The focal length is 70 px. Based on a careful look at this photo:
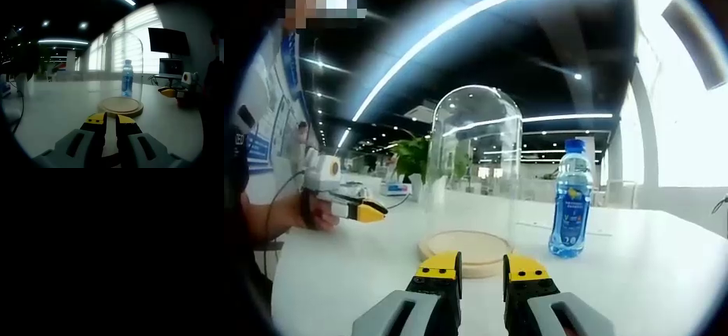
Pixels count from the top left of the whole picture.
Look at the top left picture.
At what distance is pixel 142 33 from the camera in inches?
54.89

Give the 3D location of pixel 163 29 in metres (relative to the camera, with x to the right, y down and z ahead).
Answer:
(0.707, -0.749, 0.677)

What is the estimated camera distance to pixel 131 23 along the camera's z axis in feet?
5.304

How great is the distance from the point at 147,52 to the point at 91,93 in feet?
4.709

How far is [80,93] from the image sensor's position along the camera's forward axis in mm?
452

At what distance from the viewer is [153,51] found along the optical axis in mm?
817

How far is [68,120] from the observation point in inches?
6.11

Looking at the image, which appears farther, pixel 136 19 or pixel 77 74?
pixel 136 19

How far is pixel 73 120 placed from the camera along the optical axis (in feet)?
0.536

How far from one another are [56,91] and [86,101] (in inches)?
11.88

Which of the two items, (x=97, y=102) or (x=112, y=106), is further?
(x=97, y=102)

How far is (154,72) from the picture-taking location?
4.207 feet

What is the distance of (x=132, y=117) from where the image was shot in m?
0.201

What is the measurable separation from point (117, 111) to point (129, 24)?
2.371 metres

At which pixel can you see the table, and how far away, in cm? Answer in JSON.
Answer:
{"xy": [52, 105], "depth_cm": 21.6}

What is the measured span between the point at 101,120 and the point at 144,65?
1.585 meters

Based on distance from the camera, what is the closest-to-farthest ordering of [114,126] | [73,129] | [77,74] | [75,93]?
[73,129] < [114,126] < [75,93] < [77,74]

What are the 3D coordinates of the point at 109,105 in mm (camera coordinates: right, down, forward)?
(-14, 85, 262)

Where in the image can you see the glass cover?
[124, 66]
